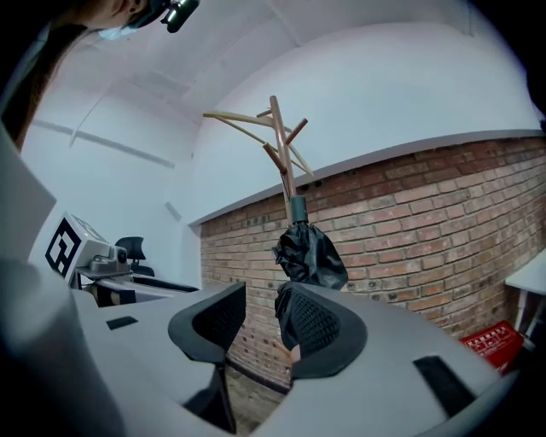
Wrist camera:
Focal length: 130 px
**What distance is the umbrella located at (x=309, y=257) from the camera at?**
0.181 m

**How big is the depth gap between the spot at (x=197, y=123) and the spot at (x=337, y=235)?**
0.959 m

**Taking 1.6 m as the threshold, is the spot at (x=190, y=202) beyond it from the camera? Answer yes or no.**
No

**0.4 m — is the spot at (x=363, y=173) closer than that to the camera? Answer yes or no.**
No

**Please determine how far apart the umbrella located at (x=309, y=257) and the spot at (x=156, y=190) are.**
1.520 m

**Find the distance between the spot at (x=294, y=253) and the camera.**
0.194 m

